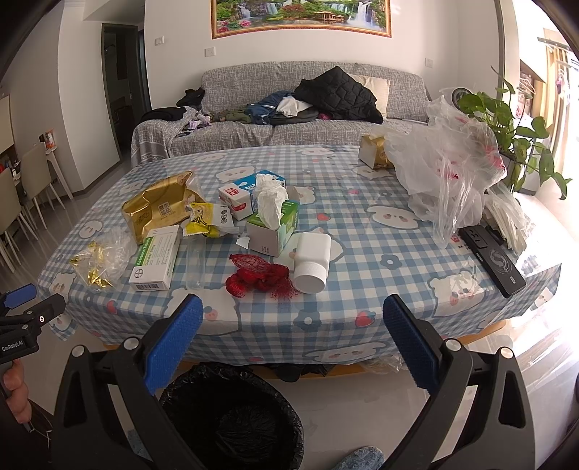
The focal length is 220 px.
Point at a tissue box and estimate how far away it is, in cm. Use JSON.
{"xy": [264, 240], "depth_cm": 29.1}
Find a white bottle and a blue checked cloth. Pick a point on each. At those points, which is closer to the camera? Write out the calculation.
White bottle: at (312, 252), depth ~ 25.4 cm
Blue checked cloth: at (384, 252), depth ~ 30.7 cm
Comparison: 25.4 < 30.7
Closer: white bottle
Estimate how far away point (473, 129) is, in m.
0.287
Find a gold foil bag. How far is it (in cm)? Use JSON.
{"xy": [159, 206], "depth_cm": 35.3}
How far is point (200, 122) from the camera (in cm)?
128.0
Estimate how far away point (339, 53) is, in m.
1.381
